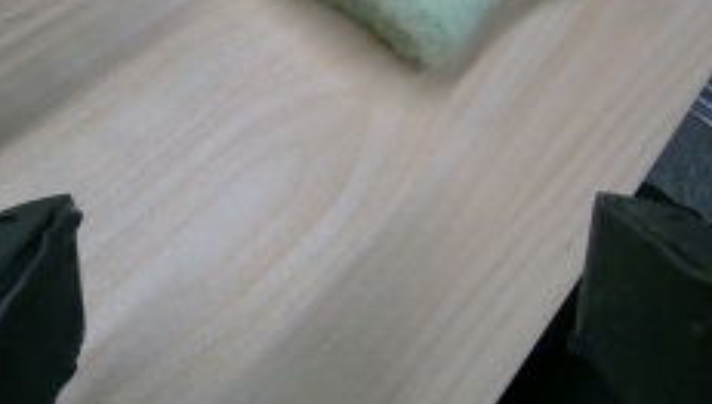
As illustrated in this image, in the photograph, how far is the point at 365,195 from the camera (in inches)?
5.73

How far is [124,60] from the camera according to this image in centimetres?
14.5

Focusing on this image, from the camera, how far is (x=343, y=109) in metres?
0.155

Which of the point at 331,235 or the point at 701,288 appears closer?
the point at 701,288

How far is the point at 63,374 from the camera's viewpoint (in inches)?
3.34

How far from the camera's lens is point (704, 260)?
7.7 cm

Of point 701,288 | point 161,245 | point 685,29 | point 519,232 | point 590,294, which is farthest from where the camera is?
point 685,29

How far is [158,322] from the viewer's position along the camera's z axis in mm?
120

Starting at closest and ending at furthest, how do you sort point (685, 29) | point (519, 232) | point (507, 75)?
point (519, 232) < point (507, 75) < point (685, 29)

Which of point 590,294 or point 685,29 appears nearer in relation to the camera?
point 590,294

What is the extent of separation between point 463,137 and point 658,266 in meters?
0.083

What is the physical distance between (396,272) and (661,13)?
0.126 meters

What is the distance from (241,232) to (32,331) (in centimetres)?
6.1

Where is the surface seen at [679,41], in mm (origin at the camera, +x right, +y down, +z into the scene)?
(92, -46, 201)

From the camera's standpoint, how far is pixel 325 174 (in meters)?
0.145

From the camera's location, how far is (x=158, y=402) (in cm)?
11.3

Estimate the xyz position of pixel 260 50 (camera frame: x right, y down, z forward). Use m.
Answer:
(-0.023, -0.036, 0.157)

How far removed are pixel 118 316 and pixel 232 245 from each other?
0.026 metres

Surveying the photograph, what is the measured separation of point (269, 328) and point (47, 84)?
0.070 m

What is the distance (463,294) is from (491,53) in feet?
0.226

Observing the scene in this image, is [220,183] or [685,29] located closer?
[220,183]

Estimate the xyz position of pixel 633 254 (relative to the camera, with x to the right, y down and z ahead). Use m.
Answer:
(0.034, 0.006, 0.087)

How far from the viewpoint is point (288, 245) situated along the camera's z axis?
0.442 feet
